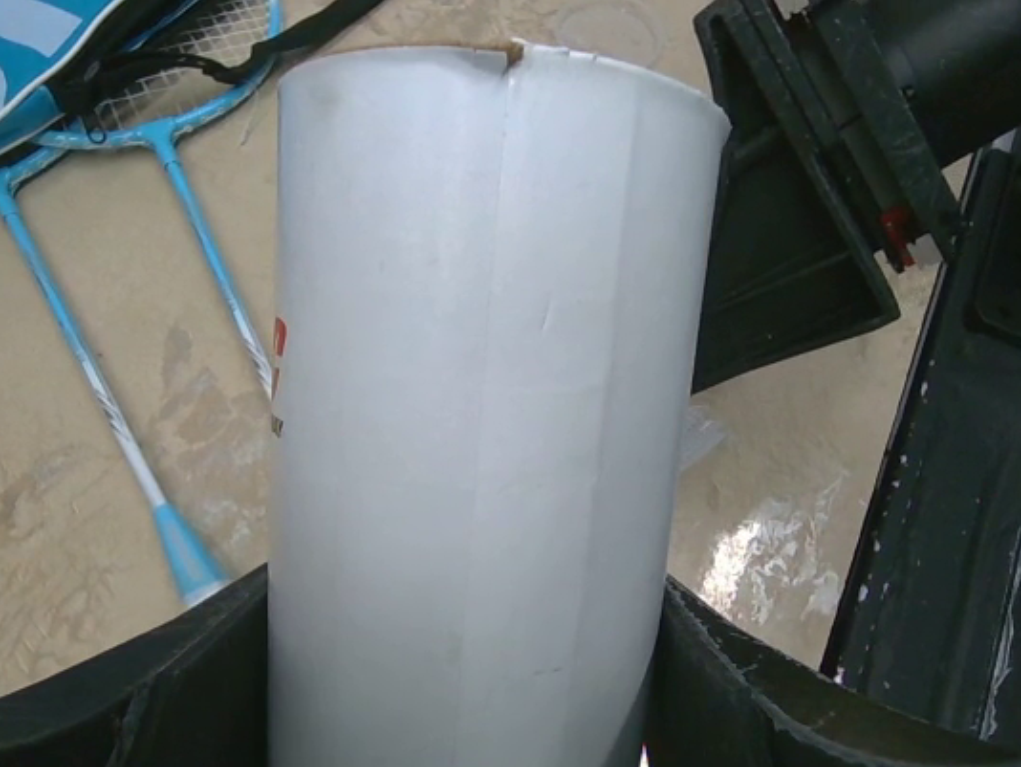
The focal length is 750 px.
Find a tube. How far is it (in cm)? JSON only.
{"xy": [475, 375], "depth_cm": 8.6}
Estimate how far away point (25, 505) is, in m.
0.33
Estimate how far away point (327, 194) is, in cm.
8.9
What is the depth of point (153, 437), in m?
0.34
